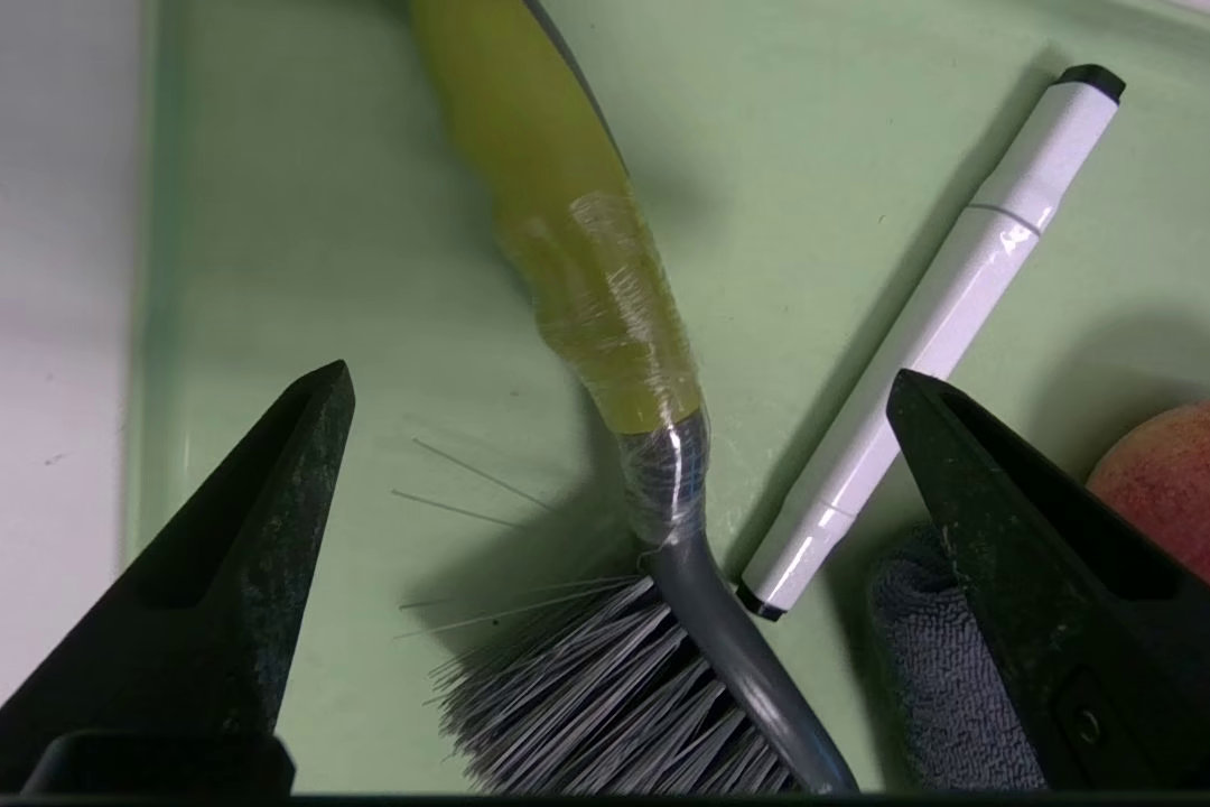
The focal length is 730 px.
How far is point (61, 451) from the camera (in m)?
0.17
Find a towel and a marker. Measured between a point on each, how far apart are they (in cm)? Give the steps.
Towel: at (940, 673), depth ≈ 17.6 cm
Marker: at (956, 315), depth ≈ 17.5 cm
Gap in the image plane ≈ 8.8 cm
Depth gap = 17.6 − 17.5 = 0.1 cm
Straight-line distance = √(gap in the image plane² + depth gap²) = √(8.8² + 0.1²) = 8.8 cm
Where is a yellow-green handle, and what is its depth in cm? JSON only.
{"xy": [574, 248], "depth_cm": 14.0}
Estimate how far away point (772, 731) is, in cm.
17.5
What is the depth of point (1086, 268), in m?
0.19
